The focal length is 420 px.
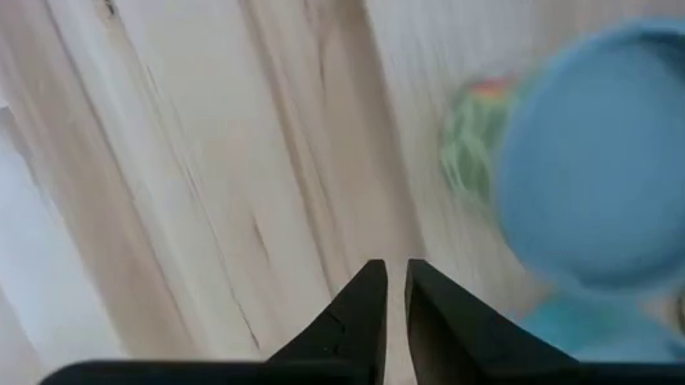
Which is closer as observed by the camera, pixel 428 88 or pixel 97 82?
pixel 428 88

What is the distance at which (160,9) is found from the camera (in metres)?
0.18

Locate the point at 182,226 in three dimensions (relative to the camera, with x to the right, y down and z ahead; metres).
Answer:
(-0.077, 0.017, 0.204)

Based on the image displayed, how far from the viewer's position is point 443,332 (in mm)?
73

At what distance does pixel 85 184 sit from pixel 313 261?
113mm

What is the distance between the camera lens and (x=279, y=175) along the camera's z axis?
0.20m

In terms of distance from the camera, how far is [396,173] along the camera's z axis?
0.651ft

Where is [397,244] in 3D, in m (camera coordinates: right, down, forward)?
(0.027, 0.026, 0.206)

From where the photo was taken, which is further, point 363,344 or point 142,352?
point 142,352

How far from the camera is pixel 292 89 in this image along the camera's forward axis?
19.1cm

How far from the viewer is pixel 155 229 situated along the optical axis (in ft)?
0.67

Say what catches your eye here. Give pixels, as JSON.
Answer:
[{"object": "blue-topped can", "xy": [637, 167]}]

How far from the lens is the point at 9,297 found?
21.1cm

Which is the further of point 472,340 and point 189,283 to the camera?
point 189,283

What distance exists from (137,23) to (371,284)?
6.44 inches

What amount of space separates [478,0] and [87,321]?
0.23m

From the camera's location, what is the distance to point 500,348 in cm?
6.1

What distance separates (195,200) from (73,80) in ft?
0.24
